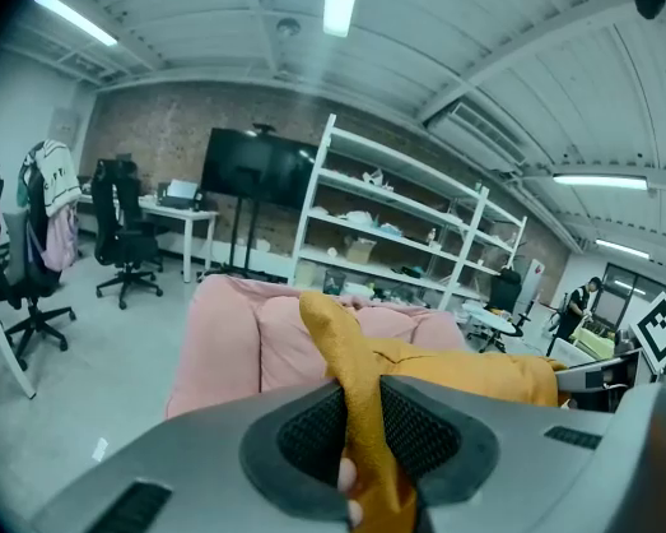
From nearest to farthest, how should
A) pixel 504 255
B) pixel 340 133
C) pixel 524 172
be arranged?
pixel 340 133 < pixel 524 172 < pixel 504 255

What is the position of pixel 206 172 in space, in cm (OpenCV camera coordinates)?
(-141.4, -103.6, 190.2)

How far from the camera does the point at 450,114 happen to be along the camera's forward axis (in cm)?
163.6

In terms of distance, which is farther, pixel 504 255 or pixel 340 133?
pixel 504 255

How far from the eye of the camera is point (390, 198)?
1997mm

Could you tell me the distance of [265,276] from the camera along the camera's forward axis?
2.532m

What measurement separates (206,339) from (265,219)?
2.410 meters

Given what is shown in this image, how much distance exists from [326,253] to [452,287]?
1693 millimetres

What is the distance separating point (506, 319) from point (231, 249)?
2.952 m

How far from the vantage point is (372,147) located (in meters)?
1.763

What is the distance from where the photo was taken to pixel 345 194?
2.453 metres

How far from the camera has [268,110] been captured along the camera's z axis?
2.119 m

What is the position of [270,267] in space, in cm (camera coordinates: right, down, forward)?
(-85.1, 0.3, 261.4)

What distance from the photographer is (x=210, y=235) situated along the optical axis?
2.321 m

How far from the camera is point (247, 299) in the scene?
37.7 cm

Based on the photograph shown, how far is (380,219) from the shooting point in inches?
100.90

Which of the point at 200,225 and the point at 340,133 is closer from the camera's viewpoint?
the point at 340,133

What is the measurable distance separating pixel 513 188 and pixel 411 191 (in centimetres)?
191.3

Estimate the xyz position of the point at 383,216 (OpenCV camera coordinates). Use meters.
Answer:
(0.687, -0.703, 2.551)

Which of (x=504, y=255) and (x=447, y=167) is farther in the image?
(x=504, y=255)

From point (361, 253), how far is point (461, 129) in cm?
198.5

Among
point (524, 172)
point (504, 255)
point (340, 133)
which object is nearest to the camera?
point (340, 133)

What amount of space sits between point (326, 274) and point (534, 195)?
4272 millimetres
